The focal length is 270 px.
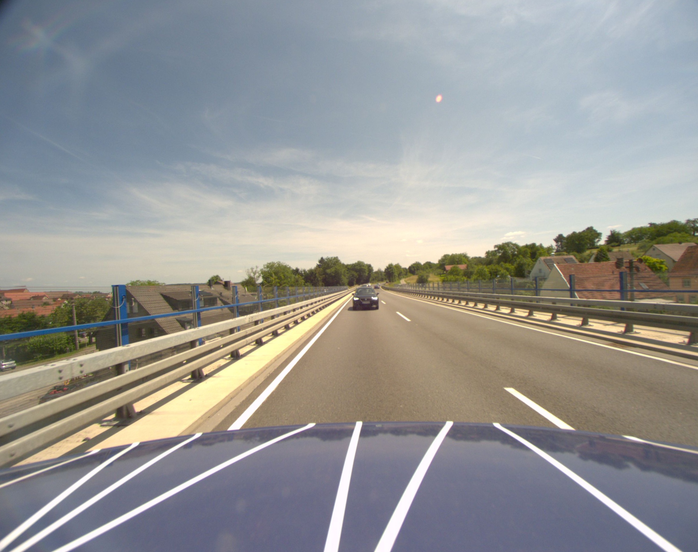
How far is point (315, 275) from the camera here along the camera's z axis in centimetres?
7843

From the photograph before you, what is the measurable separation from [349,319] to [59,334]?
60.2m

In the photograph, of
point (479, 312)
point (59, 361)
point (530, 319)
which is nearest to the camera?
point (530, 319)

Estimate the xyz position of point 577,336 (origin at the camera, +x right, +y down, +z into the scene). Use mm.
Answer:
(6516, 1703, 7278)

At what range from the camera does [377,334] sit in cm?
928

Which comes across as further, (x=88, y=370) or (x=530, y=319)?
(x=530, y=319)

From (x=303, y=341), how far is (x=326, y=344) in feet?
3.14

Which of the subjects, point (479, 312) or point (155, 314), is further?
point (155, 314)

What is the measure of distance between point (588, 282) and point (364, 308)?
4219cm

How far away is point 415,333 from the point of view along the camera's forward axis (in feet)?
30.3

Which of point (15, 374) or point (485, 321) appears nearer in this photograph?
point (485, 321)

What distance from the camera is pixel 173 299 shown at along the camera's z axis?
111ft

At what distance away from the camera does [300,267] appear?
262 ft

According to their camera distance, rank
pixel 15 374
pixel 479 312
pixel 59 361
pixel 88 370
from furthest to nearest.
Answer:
pixel 59 361 → pixel 15 374 → pixel 479 312 → pixel 88 370

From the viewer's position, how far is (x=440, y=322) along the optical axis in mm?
11679

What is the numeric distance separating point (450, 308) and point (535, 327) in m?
8.83

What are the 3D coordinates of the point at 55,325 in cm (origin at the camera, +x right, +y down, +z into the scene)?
(-5303, 901, 5038)

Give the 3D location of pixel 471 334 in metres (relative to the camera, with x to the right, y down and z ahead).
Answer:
(4.04, 1.92, 8.54)

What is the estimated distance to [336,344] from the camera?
26.0 feet

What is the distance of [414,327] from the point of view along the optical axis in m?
10.4

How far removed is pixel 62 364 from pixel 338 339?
54525mm

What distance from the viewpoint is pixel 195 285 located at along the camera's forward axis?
4080 cm

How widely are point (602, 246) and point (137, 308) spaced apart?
9186cm
